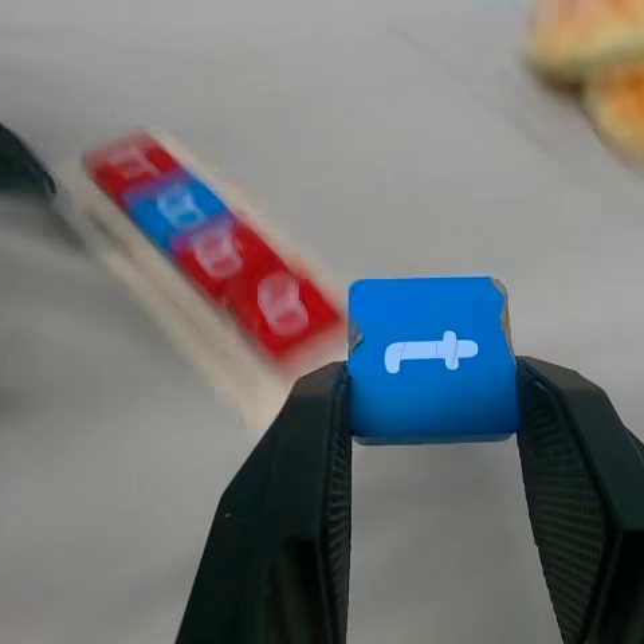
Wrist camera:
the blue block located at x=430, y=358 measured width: 29 mm
